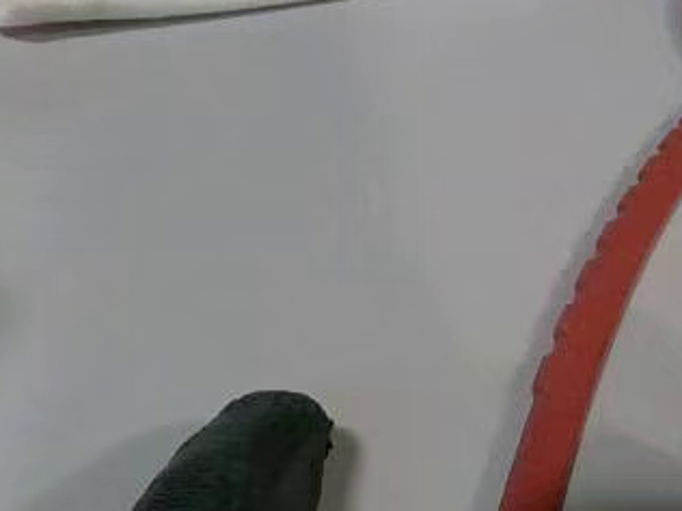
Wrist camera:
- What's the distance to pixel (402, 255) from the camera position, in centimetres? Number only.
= 13.0
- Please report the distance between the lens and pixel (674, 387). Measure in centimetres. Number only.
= 11.7
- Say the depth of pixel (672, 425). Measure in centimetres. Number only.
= 11.4
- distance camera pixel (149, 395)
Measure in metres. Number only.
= 0.111
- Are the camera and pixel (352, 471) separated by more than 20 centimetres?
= No
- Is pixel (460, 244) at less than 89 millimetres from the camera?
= No
